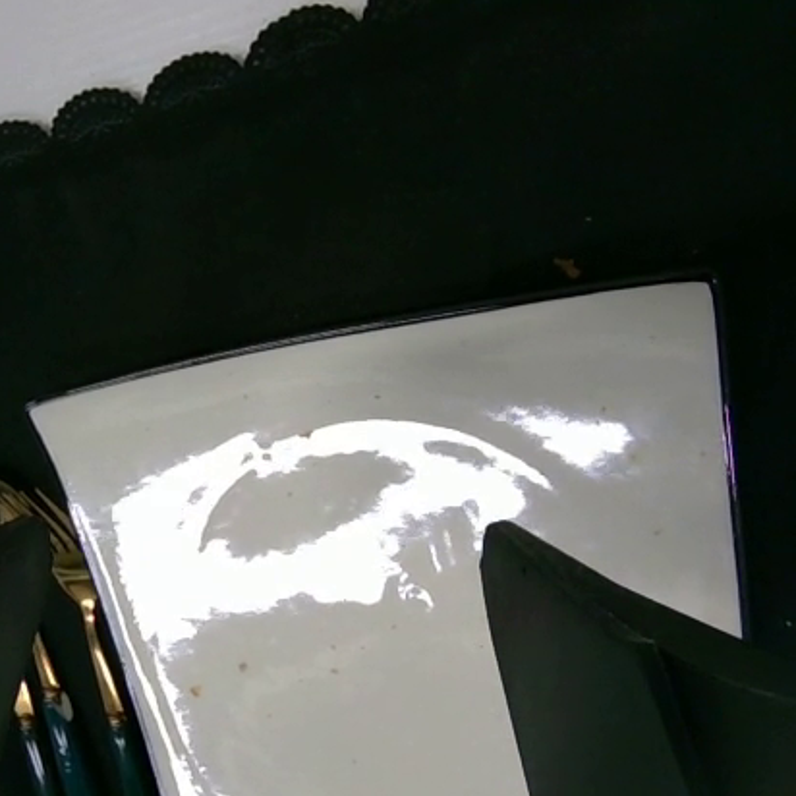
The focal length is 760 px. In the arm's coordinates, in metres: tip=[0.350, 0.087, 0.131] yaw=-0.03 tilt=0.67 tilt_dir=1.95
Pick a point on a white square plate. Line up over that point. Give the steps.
White square plate: pixel (284, 507)
Spot straight below the gripper: (369, 422)
Offset right in the image ≈ -0.029 m
Offset up in the image ≈ -0.032 m
Image right, in the arm's axes = (cos(yaw), sin(yaw)) = (cos(-0.03), sin(-0.03)) = (1.000, -0.030)
Image up, in the arm's axes = (-sin(yaw), cos(yaw)) = (0.030, 1.000)
Move = offset right · image right + offset up · image up = -0.029 · (1.000, -0.030) + (-0.032) · (0.030, 1.000) = (-0.030, -0.031) m
Target = tip + move = (0.350, 0.087) + (-0.030, -0.031) = (0.320, 0.056) m
Length of the move = √((-0.030)² + (-0.031)²) = 0.043 m
Lined up to begin with (within 0.02 m)? 0.043 ≥ 0.02, so no
